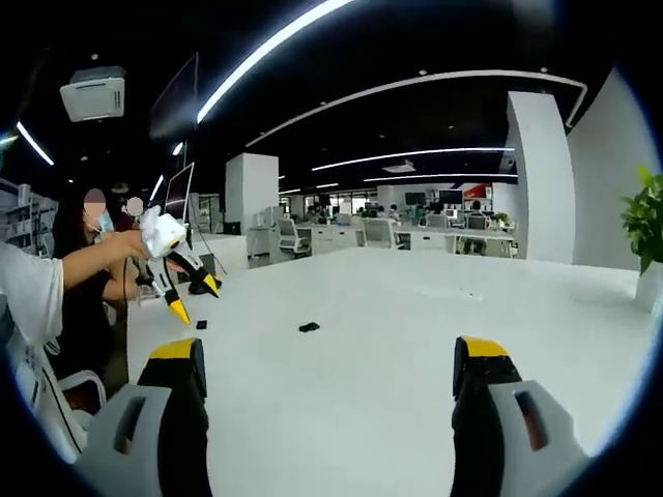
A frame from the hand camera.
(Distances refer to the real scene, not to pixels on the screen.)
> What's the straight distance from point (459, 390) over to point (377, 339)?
Around 0.20 m
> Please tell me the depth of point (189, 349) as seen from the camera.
Around 0.08 m
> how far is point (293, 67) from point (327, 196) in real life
Around 2.20 m
